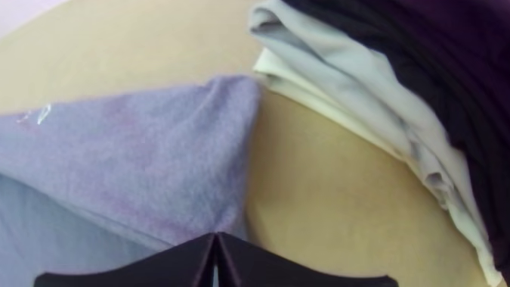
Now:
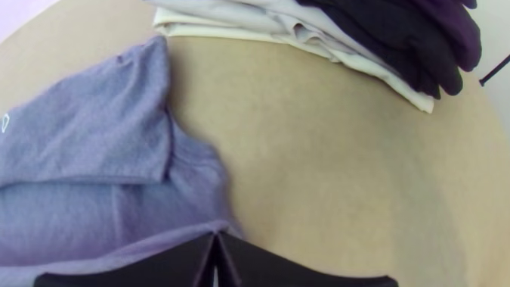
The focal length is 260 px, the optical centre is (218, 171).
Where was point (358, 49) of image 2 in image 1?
[474, 215]
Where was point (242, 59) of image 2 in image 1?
[349, 166]
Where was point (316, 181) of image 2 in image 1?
out of view
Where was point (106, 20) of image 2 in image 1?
[194, 25]
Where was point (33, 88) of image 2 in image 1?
[82, 85]
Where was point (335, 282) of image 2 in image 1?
on the gripper
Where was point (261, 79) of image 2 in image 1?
[360, 206]
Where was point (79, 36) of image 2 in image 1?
[155, 35]
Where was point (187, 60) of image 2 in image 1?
[283, 140]
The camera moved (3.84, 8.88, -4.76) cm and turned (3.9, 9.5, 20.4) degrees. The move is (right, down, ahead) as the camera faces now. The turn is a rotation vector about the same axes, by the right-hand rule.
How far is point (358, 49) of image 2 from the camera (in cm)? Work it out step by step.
In image 1: (474, 215)
Lens distortion: too large to triangulate
Estimated depth ≈ 19.2 cm
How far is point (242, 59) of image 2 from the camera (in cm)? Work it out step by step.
In image 1: (349, 166)
Lens distortion: too large to triangulate
Estimated depth ≈ 23.4 cm
